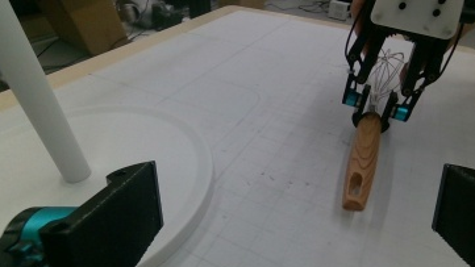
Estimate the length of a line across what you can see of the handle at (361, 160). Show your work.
True size ≈ 2.2 cm
Opposite edges: (349, 158), (376, 164)
Size in the image = √((376 − 349)² + (164 − 158)²) = 28 px
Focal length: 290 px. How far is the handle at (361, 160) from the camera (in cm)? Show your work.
Depth = focal length × true size / size in the image = 290 × 2.2 / 28 = 22.8 cm
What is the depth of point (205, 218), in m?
0.208
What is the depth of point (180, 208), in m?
0.201
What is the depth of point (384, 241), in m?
0.201
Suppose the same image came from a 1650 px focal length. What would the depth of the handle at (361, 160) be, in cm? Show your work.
Depth = focal length × true size / size in the image = 1650 × 2.2 / 28 = 129.6 cm
